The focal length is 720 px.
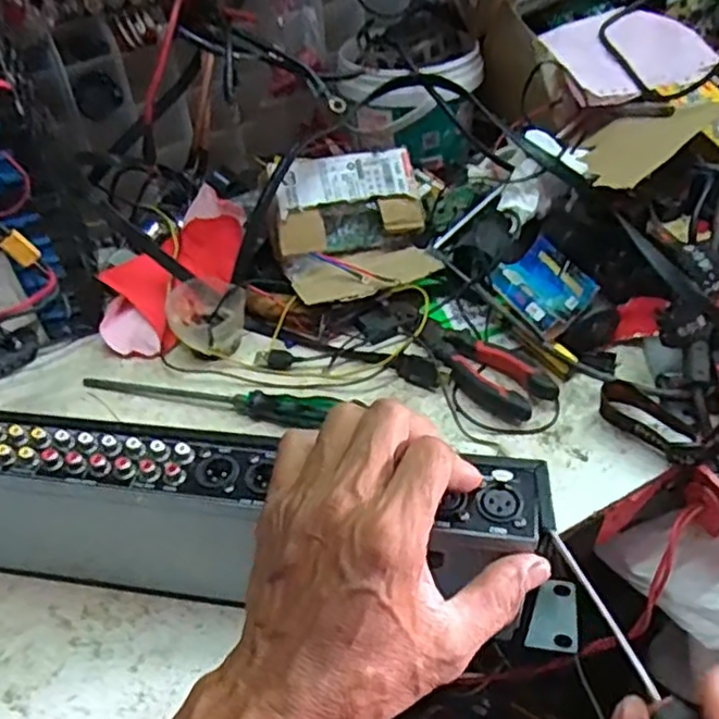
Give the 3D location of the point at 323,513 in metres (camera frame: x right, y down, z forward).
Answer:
(-0.015, 0.066, 0.308)

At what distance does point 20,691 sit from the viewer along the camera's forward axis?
411mm

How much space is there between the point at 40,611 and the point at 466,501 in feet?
0.907

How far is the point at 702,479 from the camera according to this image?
0.505m

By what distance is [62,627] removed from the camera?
0.436m

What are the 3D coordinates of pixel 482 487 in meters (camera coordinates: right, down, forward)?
(0.061, 0.064, 0.359)

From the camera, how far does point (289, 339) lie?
608 mm

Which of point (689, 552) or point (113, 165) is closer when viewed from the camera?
point (689, 552)

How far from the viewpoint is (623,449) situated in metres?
0.505

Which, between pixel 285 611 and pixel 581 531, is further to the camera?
pixel 581 531

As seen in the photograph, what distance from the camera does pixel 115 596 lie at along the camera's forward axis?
1.475 ft

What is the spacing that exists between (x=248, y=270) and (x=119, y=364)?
5.40 inches

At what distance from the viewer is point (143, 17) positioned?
0.643 m

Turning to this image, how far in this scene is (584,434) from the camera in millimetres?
519

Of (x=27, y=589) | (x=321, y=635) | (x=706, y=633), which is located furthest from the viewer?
(x=706, y=633)

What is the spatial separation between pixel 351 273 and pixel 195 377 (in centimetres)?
15.8

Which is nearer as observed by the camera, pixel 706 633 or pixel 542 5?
pixel 706 633

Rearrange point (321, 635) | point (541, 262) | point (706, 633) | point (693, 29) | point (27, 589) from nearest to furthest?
1. point (321, 635)
2. point (27, 589)
3. point (706, 633)
4. point (541, 262)
5. point (693, 29)

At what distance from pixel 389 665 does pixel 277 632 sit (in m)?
0.049

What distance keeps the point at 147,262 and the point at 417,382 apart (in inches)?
10.49

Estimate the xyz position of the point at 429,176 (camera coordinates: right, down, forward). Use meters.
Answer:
(0.068, -0.177, 0.698)

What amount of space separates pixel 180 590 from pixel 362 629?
194 mm

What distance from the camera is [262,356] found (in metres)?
0.590
